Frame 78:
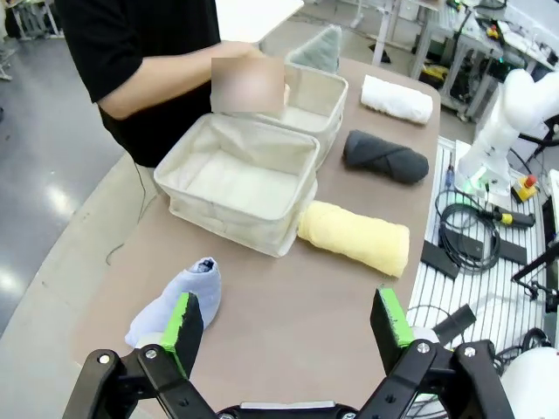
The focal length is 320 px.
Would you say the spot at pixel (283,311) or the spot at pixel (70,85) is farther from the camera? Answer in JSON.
{"value": "spot at pixel (70,85)"}
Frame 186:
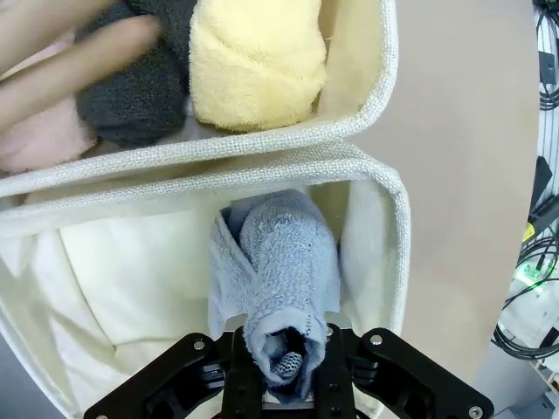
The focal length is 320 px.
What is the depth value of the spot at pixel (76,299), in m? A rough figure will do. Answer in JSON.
{"value_m": 0.3}
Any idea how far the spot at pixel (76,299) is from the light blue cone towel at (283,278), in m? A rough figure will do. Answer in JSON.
{"value_m": 0.3}
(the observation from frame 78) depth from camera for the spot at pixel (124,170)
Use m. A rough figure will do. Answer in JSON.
{"value_m": 1.8}
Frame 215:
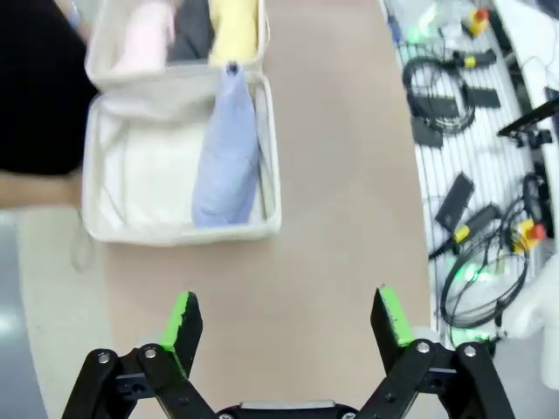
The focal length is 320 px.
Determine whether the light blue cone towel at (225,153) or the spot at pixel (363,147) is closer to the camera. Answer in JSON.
{"value": "light blue cone towel at (225,153)"}
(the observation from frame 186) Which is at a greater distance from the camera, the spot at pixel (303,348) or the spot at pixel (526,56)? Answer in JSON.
{"value": "spot at pixel (526,56)"}
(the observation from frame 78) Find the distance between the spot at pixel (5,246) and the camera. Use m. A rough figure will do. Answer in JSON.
{"value_m": 1.5}
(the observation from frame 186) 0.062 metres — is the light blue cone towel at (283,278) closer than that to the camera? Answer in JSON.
{"value": false}
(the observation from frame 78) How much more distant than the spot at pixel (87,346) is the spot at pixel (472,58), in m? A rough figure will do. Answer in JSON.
{"value_m": 1.7}
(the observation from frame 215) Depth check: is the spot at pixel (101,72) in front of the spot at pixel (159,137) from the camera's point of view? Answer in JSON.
{"value": true}
